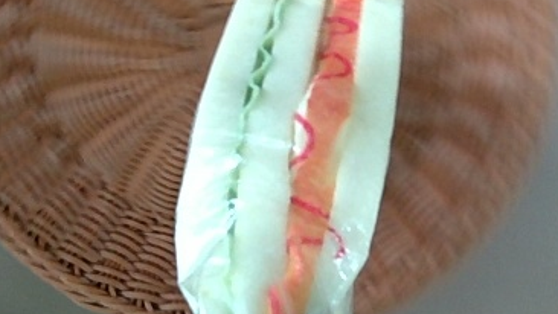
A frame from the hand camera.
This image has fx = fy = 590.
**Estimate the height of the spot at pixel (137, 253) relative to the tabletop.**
roughly 3.4 cm

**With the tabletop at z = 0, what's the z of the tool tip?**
roughly 16.4 cm

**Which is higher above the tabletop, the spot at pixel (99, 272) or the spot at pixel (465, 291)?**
the spot at pixel (99, 272)

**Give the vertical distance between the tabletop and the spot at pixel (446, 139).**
roughly 2.8 cm

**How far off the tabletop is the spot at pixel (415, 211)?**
roughly 3.6 cm

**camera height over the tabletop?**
roughly 30.4 cm

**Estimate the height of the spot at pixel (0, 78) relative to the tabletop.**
roughly 2.8 cm

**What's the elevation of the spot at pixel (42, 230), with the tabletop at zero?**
roughly 4.9 cm

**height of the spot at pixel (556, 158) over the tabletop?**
roughly 0.0 cm

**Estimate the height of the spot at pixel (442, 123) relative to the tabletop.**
roughly 2.3 cm

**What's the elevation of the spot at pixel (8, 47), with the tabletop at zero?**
roughly 2.2 cm

